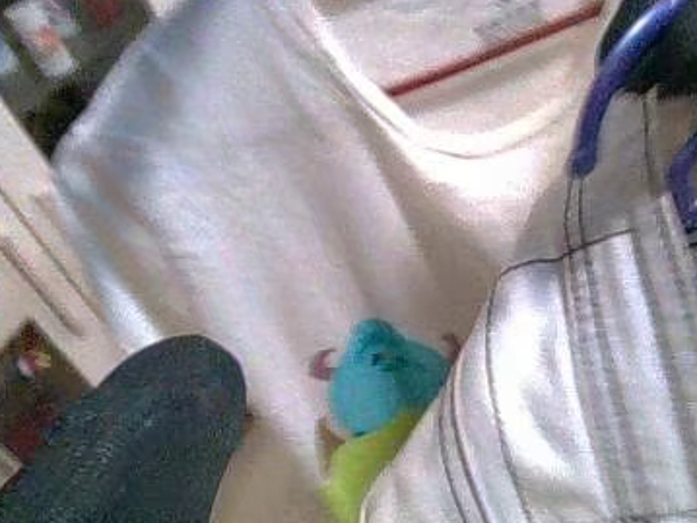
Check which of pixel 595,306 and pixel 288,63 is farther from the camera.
pixel 288,63
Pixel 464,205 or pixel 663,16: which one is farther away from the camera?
pixel 464,205
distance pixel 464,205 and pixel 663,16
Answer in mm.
241
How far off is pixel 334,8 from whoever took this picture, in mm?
356
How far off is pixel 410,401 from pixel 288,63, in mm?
211
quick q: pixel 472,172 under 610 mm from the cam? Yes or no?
yes
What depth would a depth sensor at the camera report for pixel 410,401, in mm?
469
